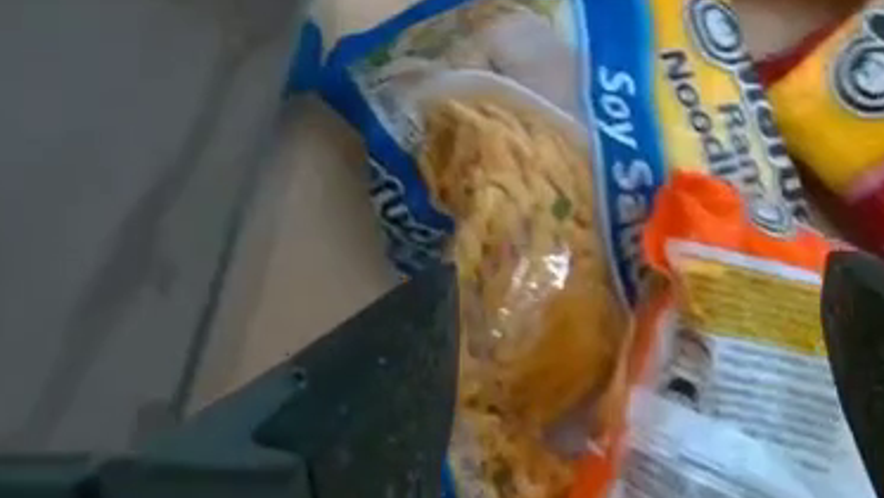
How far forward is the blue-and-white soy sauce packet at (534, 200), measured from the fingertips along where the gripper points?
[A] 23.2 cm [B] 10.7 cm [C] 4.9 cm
[C] 4.9 cm
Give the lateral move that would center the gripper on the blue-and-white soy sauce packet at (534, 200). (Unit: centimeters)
left 1.4 cm
